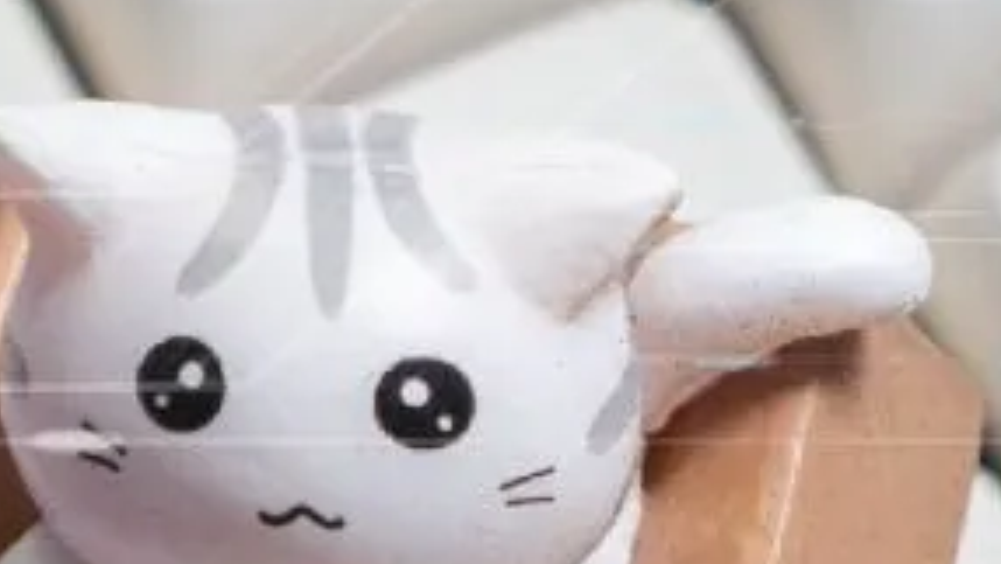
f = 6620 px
Question: How far do you reckon point 134,390 is from the cat figurine at 369,390, in mm?
Answer: Around 6 millimeters.

Question: please estimate depth for the cat figurine at 369,390
I need it in mm.
Answer: About 167 millimeters from the camera.

Question: What's the z-distance of point 208,68 from the camera, in mm?
Answer: Somewhere near 194 millimeters.

Question: How far does point 134,390 lie from the point of view of this shot, in mm?
Answer: 169 millimeters, roughly.

Question: Is distance camera to point 323,562 smaller than 100 millimeters?
Answer: No

Question: What's the z-distance of point 547,82 from the camera, in mm?
Answer: Looks like 194 millimeters.

Question: Can you estimate how far point 547,82 is from point 323,562, in mm?
Answer: Estimated: 27 millimeters.

